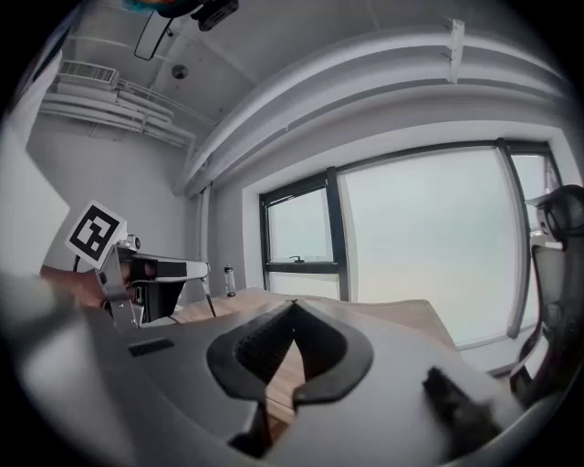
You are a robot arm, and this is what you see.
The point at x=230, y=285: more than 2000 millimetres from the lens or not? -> No
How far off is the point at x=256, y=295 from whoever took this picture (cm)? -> 102.5 centimetres.
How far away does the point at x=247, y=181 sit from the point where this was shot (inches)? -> The point at x=247, y=181 sits about 56.5 inches away.
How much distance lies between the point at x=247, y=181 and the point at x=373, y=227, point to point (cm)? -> Just about 134.1 centimetres.
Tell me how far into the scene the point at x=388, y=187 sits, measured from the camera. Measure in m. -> The depth is 0.978 metres.
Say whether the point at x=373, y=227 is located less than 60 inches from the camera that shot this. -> Yes
